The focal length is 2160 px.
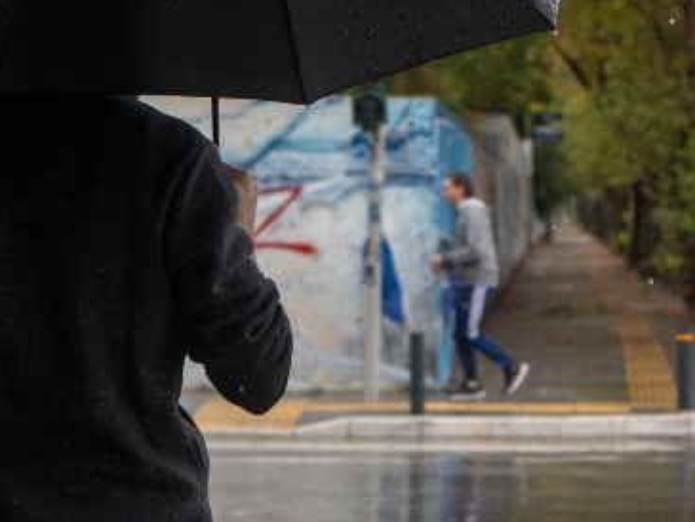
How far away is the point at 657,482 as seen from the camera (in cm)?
1259

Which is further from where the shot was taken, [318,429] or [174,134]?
[318,429]

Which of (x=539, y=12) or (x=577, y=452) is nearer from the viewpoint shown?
(x=539, y=12)

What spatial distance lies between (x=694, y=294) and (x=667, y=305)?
3586 mm

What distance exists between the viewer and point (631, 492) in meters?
12.1

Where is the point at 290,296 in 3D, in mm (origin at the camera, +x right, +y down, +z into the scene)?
(-496, 306, 18821)

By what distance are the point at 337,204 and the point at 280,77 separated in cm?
1522

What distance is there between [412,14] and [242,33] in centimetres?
27

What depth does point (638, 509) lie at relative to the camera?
11.3 meters

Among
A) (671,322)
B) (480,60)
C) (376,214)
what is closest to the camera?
(376,214)

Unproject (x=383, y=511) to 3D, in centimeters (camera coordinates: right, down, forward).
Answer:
(19, 130, 1122)

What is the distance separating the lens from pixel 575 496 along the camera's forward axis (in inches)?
467

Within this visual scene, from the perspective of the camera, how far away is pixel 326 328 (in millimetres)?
18689

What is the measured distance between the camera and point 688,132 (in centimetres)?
2832

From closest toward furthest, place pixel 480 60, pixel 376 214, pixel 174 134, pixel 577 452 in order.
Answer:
pixel 174 134 → pixel 577 452 → pixel 376 214 → pixel 480 60

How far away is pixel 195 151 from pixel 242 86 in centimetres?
34

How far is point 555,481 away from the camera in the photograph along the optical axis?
12.6 metres

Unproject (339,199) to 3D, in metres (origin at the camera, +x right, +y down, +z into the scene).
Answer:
(-0.06, -0.53, 18.60)

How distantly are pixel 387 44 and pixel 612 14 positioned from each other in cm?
2716

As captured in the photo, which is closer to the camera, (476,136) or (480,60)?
(476,136)

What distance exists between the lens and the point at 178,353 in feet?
10.2

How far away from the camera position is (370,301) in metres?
17.3

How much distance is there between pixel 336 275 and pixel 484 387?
5.33 ft
